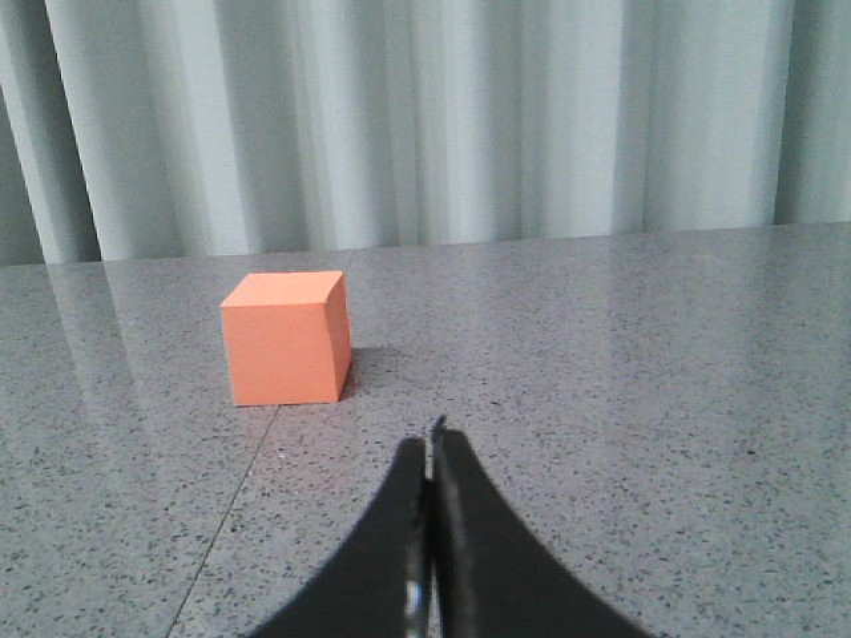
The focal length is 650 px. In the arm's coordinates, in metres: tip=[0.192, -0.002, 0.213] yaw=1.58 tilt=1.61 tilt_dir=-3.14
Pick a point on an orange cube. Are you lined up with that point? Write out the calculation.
Orange cube: at (285, 338)
Spot straight below the gripper: below the picture
Offset right in the picture ≈ -0.085 m
Offset up in the picture ≈ 0.240 m
Picture right, in the arm's axes = (cos(yaw), sin(yaw)) = (cos(1.58), sin(1.58)) = (-0.009, 1.000)
Picture up, in the arm's axes = (-sin(yaw), cos(yaw)) = (-1.000, -0.009)
Move = offset right · picture right + offset up · picture up = -0.085 · (-0.009, 1.000) + 0.240 · (-1.000, -0.009) = (-0.239, -0.087) m
Target = tip + move = (0.192, -0.002) + (-0.239, -0.087) = (-0.047, -0.089) m
Distance to move = √((-0.239)² + (-0.087)²) = 0.254 m
Lined up (within 0.02 m)? 0.254 ≥ 0.02, so no
